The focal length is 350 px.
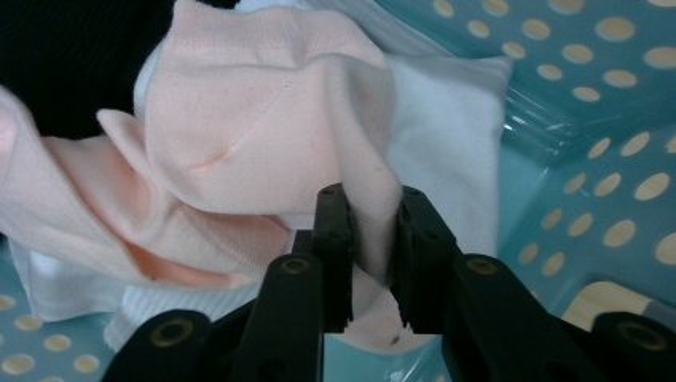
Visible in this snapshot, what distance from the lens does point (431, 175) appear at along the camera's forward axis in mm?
127

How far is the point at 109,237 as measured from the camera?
10.6 cm

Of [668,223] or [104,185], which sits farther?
[104,185]

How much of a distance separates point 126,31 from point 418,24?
11.9 cm

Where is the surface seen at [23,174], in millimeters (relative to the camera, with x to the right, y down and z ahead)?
(-95, -5, 105)

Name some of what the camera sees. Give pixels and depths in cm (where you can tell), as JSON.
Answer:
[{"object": "white cloth", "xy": [455, 126], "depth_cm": 12.7}, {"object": "pink garment", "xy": [263, 136]}]

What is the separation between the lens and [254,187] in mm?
105

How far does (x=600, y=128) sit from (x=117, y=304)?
0.21m

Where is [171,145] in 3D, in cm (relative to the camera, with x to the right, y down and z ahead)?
(-4.4, -1.2, 9.1)

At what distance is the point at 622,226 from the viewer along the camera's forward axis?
0.10 m

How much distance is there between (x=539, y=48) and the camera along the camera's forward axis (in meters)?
0.12

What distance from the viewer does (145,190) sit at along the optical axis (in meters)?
0.11

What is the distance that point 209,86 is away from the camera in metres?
0.09

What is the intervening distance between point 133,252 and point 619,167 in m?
0.16

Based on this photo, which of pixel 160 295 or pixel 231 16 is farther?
pixel 160 295

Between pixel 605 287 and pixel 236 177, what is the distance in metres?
0.10

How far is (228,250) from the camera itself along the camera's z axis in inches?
4.11
